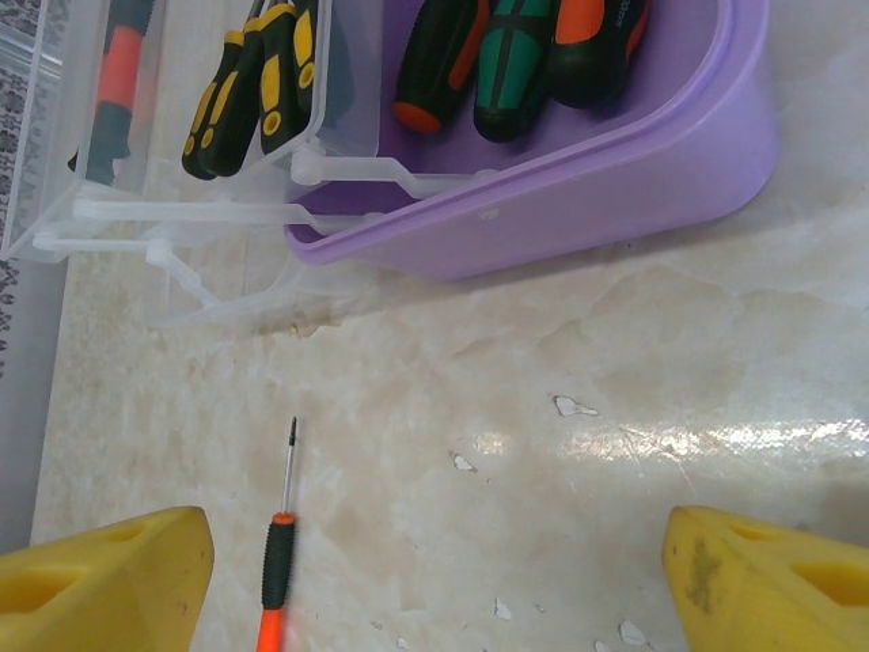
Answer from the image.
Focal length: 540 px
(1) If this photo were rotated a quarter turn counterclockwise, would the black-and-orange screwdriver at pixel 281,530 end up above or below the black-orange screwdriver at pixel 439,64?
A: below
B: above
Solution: A
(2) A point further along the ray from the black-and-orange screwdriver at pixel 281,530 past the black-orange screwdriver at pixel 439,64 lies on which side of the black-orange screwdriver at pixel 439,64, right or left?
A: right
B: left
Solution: A
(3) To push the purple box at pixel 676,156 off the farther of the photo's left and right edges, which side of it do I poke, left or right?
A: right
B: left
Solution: A
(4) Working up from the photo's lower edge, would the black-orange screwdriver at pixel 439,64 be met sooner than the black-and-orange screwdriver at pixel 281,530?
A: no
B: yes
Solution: A
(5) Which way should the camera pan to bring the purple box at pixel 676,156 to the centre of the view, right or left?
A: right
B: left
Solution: A
